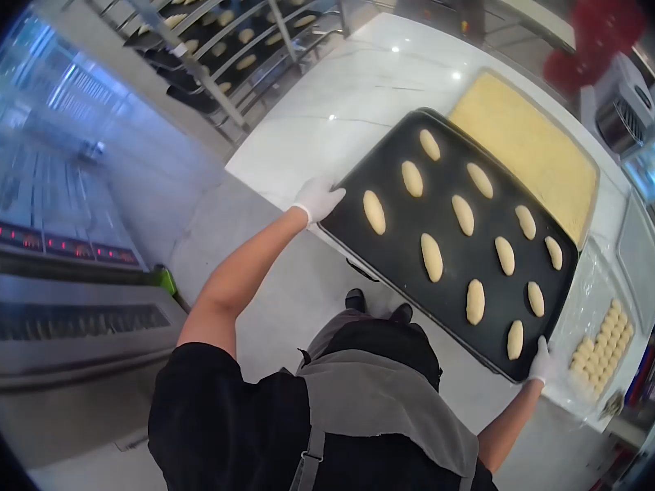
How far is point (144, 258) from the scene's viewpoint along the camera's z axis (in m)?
1.45

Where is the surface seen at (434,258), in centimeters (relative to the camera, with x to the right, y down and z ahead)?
(20.8, 2.6, 46.1)

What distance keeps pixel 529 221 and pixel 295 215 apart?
539 millimetres

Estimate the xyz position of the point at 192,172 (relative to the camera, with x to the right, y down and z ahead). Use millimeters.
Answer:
(-912, -485, 1459)

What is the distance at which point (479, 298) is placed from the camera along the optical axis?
0.43 metres

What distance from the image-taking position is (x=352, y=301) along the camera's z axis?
1.39 meters

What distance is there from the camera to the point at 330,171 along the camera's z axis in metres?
0.70

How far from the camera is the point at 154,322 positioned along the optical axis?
123.1 centimetres

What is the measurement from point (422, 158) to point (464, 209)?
0.15m

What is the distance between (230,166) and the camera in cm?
74.7

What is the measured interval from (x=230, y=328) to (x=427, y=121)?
0.61 m

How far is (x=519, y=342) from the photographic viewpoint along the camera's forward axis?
0.38m

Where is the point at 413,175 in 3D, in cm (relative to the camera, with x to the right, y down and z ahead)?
(18.6, -15.1, 50.6)

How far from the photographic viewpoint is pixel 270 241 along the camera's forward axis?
42.0 cm

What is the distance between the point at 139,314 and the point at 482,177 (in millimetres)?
1816

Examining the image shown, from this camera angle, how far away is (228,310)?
0.37 metres
